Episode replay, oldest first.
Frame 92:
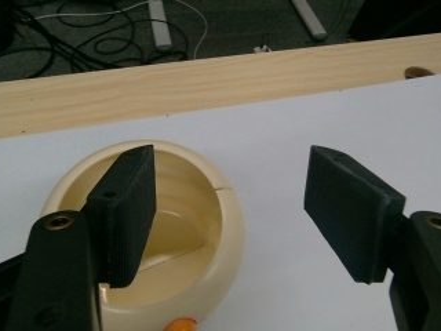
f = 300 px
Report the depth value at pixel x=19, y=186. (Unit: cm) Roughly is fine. 24 cm
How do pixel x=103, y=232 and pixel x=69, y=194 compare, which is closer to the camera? pixel x=103, y=232
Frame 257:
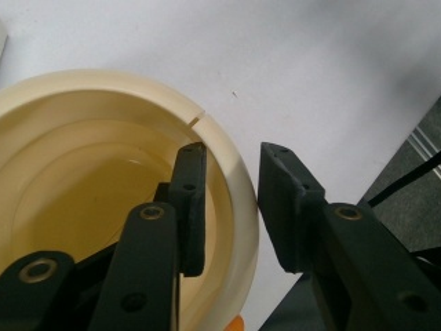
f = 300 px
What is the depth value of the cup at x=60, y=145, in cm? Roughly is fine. 15 cm
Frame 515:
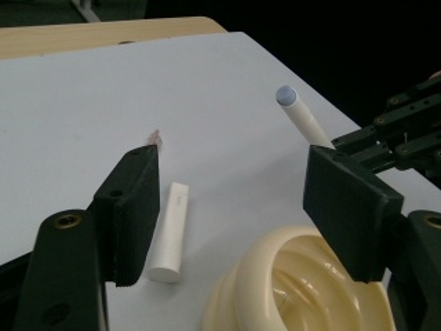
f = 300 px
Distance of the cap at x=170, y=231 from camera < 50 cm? yes
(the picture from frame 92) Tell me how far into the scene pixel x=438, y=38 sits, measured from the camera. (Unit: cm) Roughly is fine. 45 cm
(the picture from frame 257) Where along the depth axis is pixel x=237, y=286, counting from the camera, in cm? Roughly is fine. 10 cm
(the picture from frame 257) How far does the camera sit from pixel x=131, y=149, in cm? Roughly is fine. 17 cm
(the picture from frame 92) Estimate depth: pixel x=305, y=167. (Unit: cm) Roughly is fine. 28 cm
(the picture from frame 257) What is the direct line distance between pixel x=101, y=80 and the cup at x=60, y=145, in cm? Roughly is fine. 6 cm
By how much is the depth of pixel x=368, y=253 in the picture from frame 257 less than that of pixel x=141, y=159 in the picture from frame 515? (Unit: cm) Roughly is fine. 3 cm
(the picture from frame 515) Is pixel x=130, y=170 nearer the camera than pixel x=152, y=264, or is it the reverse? pixel x=130, y=170
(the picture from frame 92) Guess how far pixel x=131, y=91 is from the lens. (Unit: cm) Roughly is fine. 33 cm
